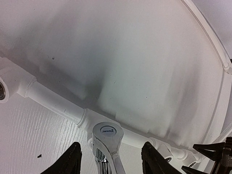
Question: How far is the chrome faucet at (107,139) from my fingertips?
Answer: 0.8 centimeters

